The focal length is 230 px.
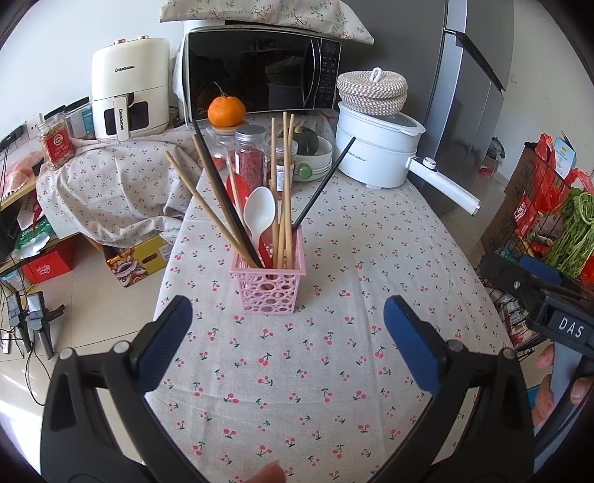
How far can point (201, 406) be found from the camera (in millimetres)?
190

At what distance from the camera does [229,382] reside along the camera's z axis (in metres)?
0.219

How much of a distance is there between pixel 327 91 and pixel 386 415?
782mm

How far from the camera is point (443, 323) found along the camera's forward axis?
0.283 m

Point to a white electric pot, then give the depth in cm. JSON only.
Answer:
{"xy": [374, 153], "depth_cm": 47.4}

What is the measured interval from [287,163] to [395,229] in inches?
12.06

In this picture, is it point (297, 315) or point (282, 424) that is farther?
point (297, 315)

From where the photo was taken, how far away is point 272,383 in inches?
8.86

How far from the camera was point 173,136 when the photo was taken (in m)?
0.516

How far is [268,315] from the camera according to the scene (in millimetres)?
294

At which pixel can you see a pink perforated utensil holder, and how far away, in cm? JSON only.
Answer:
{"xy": [268, 284], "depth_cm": 25.4}

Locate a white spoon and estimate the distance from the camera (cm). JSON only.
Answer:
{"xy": [261, 213], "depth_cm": 26.4}

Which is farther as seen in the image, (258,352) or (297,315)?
(297,315)

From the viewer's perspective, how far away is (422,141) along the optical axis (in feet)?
1.913

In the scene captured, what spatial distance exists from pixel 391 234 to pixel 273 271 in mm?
309

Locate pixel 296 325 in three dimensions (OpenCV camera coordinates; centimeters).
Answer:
(1.2, 12.2, 28.6)

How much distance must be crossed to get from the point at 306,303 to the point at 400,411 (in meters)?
0.204

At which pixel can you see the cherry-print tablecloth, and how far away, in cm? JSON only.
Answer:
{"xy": [334, 372], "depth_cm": 23.8}

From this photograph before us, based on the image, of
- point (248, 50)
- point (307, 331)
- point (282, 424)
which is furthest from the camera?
point (248, 50)

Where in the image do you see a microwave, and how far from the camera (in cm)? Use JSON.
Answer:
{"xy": [259, 70], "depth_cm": 48.4}

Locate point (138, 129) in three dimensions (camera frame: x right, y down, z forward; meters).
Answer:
(-0.393, -0.276, 0.466)

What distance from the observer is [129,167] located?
18.26 inches

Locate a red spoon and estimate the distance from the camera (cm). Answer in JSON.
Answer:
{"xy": [240, 188], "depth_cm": 26.1}
